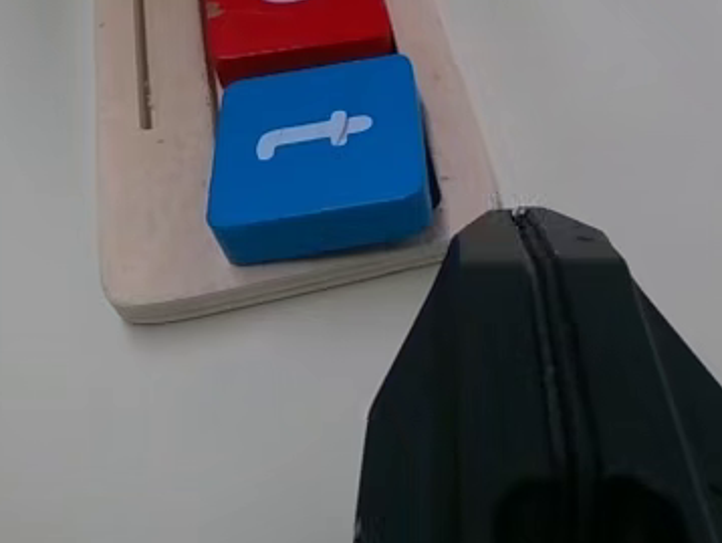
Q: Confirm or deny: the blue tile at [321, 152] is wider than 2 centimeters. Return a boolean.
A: true
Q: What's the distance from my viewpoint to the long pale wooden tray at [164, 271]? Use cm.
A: roughly 12.9 centimeters
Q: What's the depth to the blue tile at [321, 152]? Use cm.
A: roughly 12.4 centimeters
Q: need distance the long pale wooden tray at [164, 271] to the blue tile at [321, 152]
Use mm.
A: roughly 33 millimeters
